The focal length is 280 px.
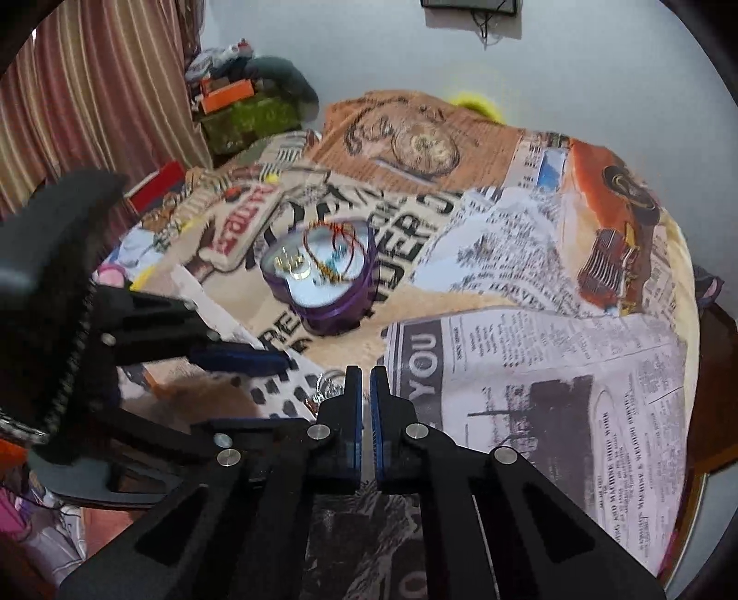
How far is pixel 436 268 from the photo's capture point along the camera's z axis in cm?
23.6

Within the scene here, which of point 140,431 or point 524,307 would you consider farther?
point 524,307

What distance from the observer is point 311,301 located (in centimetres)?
20.3

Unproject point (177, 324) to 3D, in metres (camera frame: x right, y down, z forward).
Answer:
(-0.108, 0.012, 0.144)

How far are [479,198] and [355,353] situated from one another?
0.801 ft

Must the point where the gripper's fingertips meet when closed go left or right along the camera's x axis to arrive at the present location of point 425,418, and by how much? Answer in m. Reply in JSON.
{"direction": "right", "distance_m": 0.035}

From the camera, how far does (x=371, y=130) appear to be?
18.28 inches

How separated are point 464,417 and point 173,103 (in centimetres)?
198.7

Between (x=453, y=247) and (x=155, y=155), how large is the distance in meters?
1.870

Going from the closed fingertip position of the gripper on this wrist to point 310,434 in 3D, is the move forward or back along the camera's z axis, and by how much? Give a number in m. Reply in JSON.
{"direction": "back", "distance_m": 0.054}

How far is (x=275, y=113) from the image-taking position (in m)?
1.310

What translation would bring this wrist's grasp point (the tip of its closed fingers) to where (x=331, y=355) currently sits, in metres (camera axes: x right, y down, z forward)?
(-0.018, -0.006, 0.043)

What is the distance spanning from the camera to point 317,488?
66mm

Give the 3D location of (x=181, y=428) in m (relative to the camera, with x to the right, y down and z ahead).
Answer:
(-0.108, 0.074, 0.136)

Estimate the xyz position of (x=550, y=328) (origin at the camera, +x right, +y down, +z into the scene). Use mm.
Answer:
(135, 16, 169)

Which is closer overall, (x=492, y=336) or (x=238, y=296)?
(x=492, y=336)

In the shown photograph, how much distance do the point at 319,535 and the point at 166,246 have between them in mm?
779

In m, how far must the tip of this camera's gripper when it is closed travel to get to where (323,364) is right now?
0.044

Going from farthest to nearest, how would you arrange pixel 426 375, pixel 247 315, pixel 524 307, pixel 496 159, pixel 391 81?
pixel 391 81 → pixel 496 159 → pixel 247 315 → pixel 524 307 → pixel 426 375

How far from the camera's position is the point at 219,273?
27.8 cm

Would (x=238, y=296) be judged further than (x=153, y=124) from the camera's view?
No

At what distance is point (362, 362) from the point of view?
163 millimetres

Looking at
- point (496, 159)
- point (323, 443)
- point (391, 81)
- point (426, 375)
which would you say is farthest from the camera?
point (391, 81)

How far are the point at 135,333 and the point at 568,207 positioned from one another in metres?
0.459

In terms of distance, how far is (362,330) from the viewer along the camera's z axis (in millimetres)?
195

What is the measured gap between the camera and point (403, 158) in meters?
0.454

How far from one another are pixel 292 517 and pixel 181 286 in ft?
0.929
